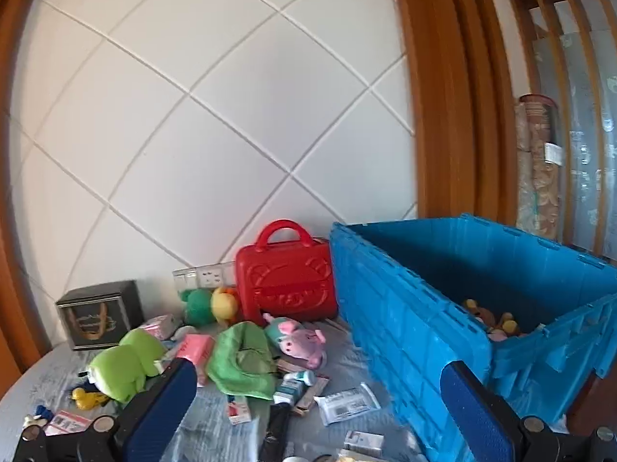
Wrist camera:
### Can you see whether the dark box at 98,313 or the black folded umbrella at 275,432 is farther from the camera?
Probably the dark box.

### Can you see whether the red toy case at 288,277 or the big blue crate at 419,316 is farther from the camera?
Probably the red toy case.

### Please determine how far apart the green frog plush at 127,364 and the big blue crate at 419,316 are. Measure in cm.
The distance is about 60.2 centimetres.

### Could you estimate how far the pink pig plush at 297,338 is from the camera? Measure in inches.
Depth: 25.4 inches.

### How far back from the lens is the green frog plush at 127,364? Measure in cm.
About 55.1 centimetres from the camera.

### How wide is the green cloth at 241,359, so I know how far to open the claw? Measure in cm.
Approximately 15.3 centimetres.

